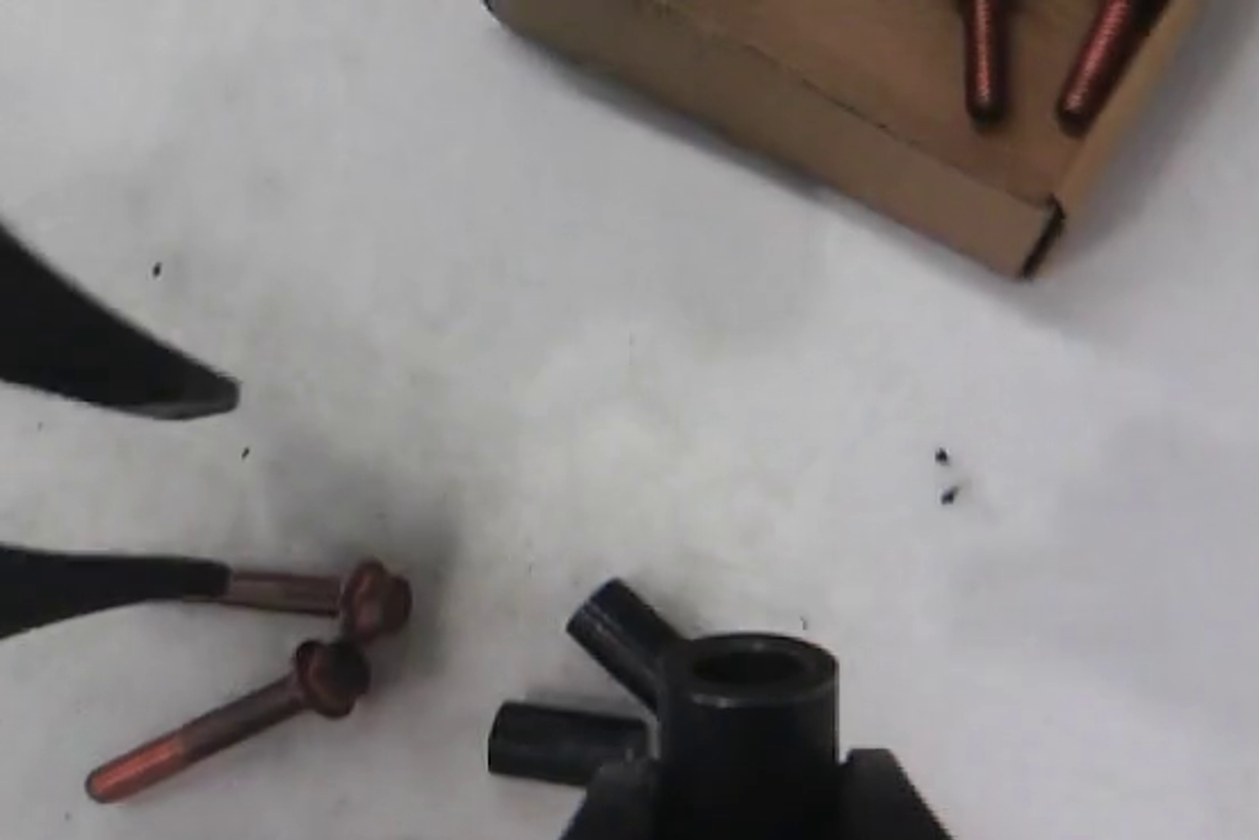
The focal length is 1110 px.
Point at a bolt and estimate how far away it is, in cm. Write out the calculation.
Pixel: (327, 679)
Edge pixels: (116, 758), (367, 664)
Apparent size = sqrt((367 - 116)^2 + (758 - 664)^2) = 268 px
Actual size: about 6.6 cm
Depth = focal length * actual size / apparent size = 1110 * 6.6 / 268 = 27.3 cm
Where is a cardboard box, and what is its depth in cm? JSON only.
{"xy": [788, 90], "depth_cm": 25.7}
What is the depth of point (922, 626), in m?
0.27
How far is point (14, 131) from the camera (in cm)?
29.8
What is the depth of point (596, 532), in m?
0.28
